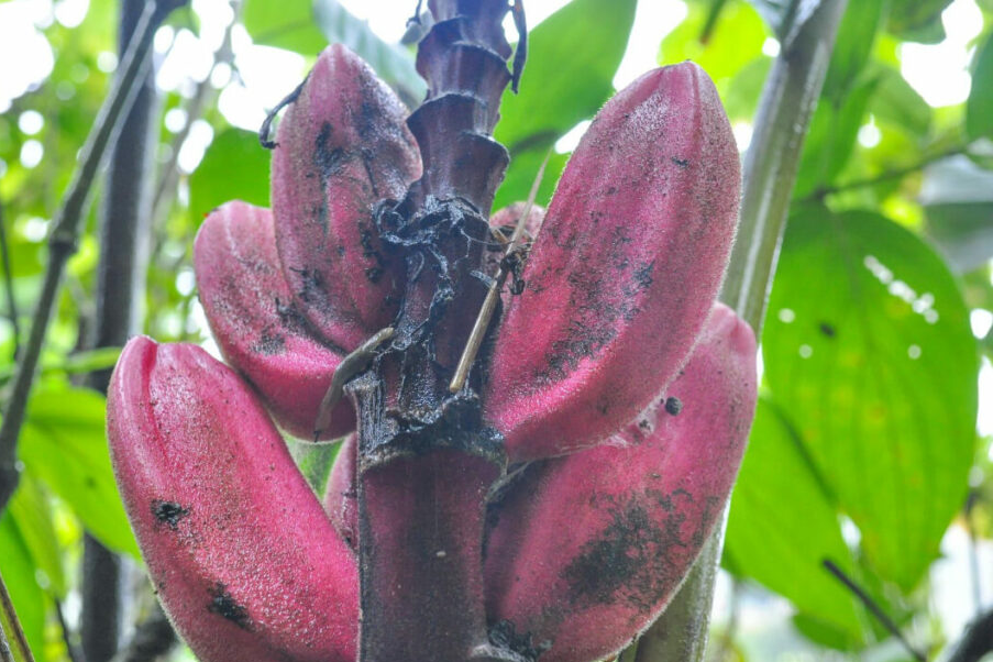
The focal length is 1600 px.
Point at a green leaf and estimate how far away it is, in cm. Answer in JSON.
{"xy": [878, 378], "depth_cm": 58.3}
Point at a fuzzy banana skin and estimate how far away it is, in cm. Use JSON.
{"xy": [620, 269], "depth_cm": 32.4}
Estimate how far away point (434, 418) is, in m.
0.308
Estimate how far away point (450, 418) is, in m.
0.309
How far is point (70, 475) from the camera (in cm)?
55.4
